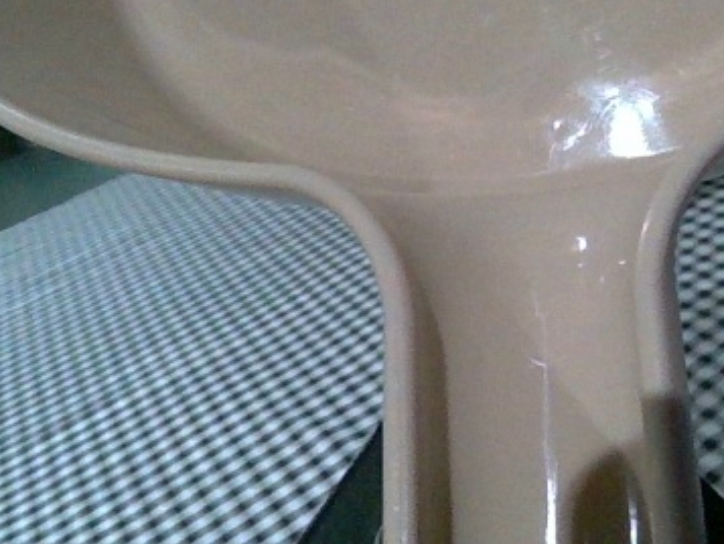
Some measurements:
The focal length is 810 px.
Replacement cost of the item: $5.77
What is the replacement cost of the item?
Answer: $5.77
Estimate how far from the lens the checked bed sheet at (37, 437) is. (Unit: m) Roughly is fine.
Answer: roughly 0.77 m
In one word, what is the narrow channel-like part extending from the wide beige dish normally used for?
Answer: Holding
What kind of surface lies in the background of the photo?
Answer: A checked cloth
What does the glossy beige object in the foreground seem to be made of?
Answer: Glazed ceramic or shiny plastic
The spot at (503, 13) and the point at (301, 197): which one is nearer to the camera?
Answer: the point at (301, 197)
